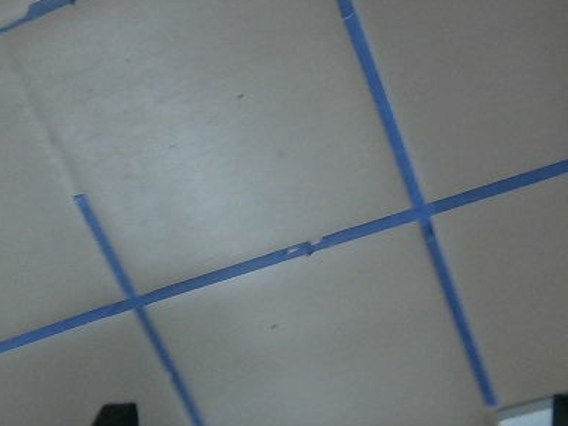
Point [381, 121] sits 48.9 cm from the camera.
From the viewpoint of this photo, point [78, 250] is 55.8 cm away.
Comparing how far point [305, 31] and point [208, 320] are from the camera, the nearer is point [305, 31].
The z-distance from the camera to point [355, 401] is 58.6 cm.
